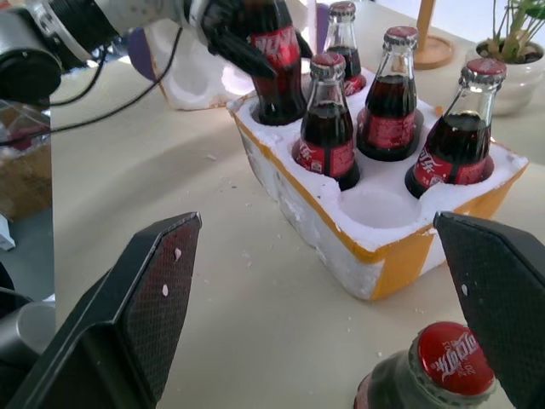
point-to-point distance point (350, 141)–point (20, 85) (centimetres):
30
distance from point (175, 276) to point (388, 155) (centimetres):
31
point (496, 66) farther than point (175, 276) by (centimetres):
16
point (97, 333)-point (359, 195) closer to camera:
point (97, 333)
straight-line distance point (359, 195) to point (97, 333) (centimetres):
28
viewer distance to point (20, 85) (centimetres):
30
